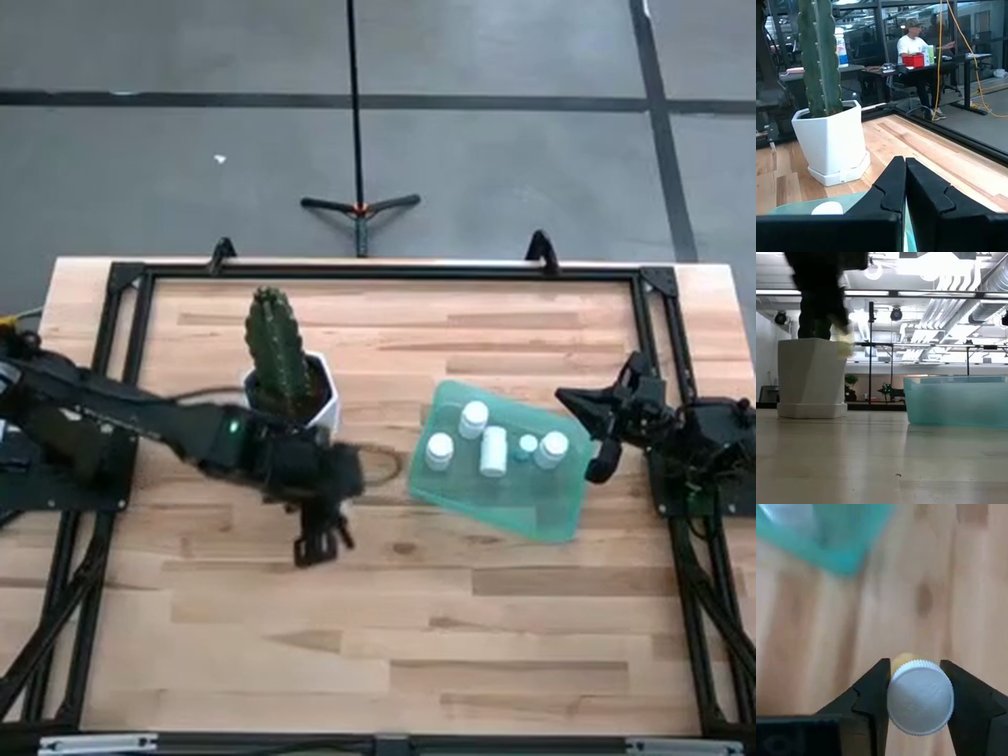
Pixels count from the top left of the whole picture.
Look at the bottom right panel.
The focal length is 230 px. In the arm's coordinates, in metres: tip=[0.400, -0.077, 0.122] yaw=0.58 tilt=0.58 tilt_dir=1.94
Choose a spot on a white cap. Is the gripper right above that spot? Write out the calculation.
White cap: pixel (921, 682)
Going straight down, the gripper lands at: (918, 672)
Gap right in the image ≈ -0.005 m
Gap up in the image ≈ -0.004 m
Image right, in the arm's axes = (cos(yaw), sin(yaw)) = (cos(0.58), sin(0.58)) = (0.836, 0.548)
Image up, in the arm's axes = (-sin(yaw), cos(yaw)) = (-0.548, 0.836)
Move = gap right · image right + gap up · image up = -0.005 · (0.836, 0.548) + (-0.004) · (-0.548, 0.836) = (-0.002, -0.006) m
Target = tip + move = (0.400, -0.077) + (-0.002, -0.006) = (0.398, -0.083) m
Length of the move = √((-0.002)² + (-0.006)²) = 0.006 m
Lined up (within 0.02 m)? 0.006 < 0.02, so yes
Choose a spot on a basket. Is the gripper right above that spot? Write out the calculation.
Basket: pixel (839, 552)
Going straight down, the gripper lands at: (918, 672)
Gap right in the image ≈ -0.059 m
Gap up in the image ≈ 0.143 m
Image right, in the arm's axes = (cos(yaw), sin(yaw)) = (cos(0.58), sin(0.58)) = (0.836, 0.548)
Image up, in the arm's axes = (-sin(yaw), cos(yaw)) = (-0.548, 0.836)
Move = gap right · image right + gap up · image up = -0.059 · (0.836, 0.548) + 0.143 · (-0.548, 0.836) = (-0.128, 0.087) m
Target = tip + move = (0.400, -0.077) + (-0.128, 0.087) = (0.272, 0.010) m
Length of the move = √((-0.128)² + 0.087²) = 0.155 m
Lined up (within 0.02 m)? 0.155 ≥ 0.02, so no
